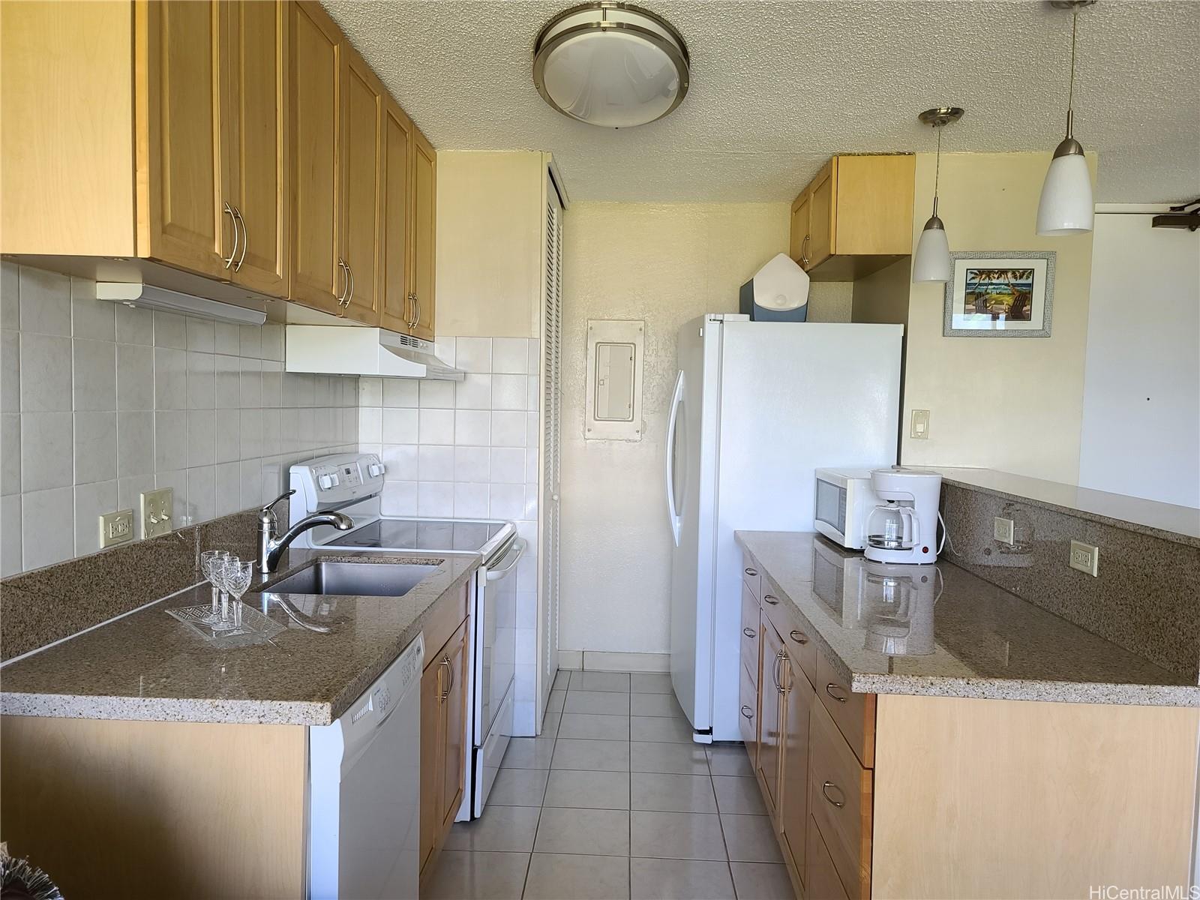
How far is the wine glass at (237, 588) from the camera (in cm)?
188.5
